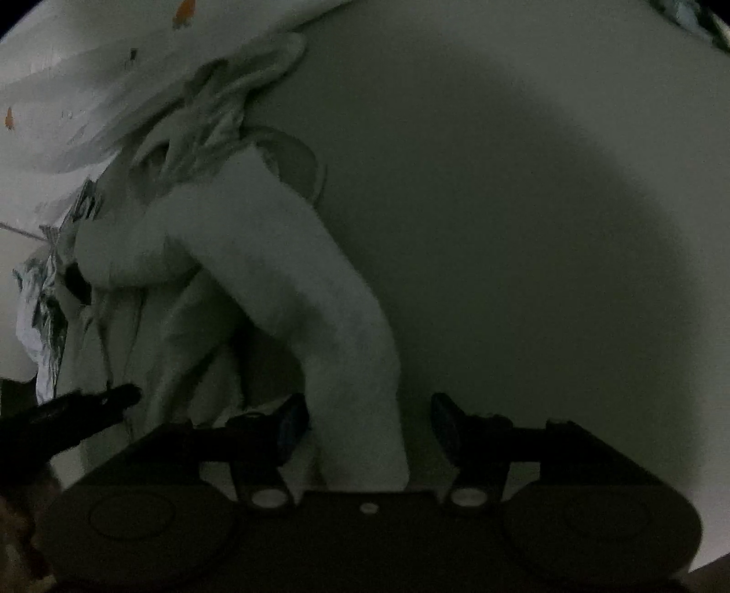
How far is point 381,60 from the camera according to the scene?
0.844 feet

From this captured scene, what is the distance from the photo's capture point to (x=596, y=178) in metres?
0.17

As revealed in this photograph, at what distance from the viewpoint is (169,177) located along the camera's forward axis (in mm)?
340

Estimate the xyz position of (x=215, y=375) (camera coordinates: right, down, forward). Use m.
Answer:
(-0.119, 0.043, 0.234)

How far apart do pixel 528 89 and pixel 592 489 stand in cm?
26.0

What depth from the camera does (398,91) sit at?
240mm

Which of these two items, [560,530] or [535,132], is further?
[535,132]

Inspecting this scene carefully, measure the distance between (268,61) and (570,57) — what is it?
0.36 metres

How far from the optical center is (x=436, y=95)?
0.738 feet

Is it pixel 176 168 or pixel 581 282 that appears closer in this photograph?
pixel 581 282

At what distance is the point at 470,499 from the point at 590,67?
1.002ft

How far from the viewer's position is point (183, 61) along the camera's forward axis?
13.97 inches

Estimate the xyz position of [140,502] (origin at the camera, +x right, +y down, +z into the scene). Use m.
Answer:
(-0.044, 0.035, 0.046)

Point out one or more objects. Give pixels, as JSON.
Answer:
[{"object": "sleeve", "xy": [292, 256]}]

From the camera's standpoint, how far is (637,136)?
0.501 feet

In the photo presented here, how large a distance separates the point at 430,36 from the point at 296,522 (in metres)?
0.37

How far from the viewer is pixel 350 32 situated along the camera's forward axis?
29.1 centimetres

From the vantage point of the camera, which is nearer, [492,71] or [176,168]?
[492,71]
